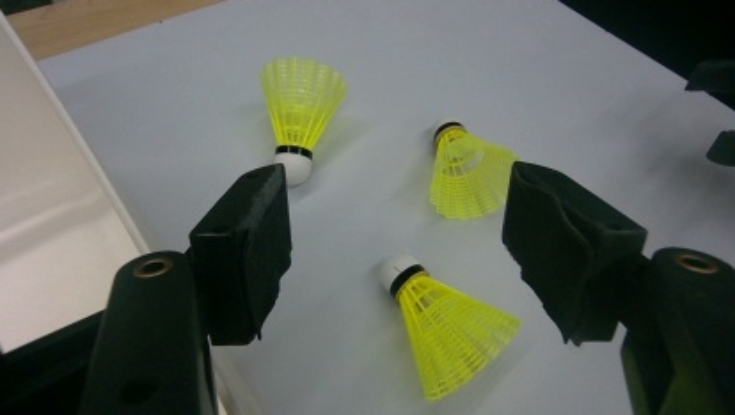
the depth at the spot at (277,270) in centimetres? About 9.4 centimeters.
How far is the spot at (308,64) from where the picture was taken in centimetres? It's about 26.0 centimeters away.
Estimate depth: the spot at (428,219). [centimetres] Maybe 28.4 centimeters.
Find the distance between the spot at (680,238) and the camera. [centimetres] 30.5 centimeters, roughly.
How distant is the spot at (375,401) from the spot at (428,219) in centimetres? Straight line: 12.8 centimeters.
